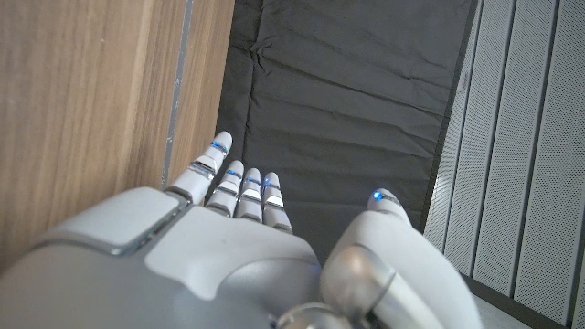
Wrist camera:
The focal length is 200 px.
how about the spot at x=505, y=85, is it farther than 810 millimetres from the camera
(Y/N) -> Y
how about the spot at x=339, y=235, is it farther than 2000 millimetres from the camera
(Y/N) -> N
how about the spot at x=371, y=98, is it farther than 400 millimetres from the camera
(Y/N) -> Y
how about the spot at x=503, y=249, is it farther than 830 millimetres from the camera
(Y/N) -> Y
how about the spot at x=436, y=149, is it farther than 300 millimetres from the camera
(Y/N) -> Y
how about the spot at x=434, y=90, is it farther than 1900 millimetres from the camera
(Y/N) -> N
